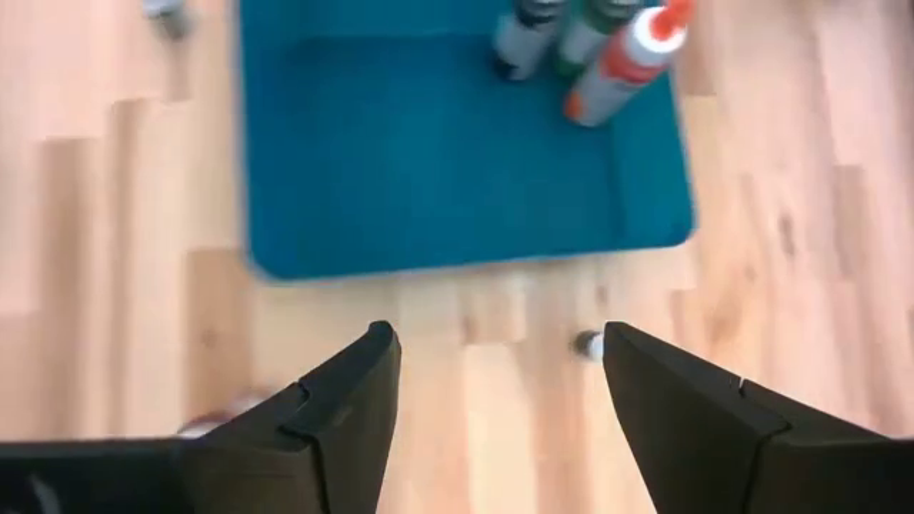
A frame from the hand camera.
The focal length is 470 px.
forward end effector travel left to the red-capped food coloring bottle near (x=639, y=50): 18.0 cm
the red-capped food coloring bottle near (x=639, y=50) offset left or right of the fingertips: 8.8 cm to the right
the red-capped food coloring bottle near (x=639, y=50) above/below tool axis (wrist cam): 7.4 cm up
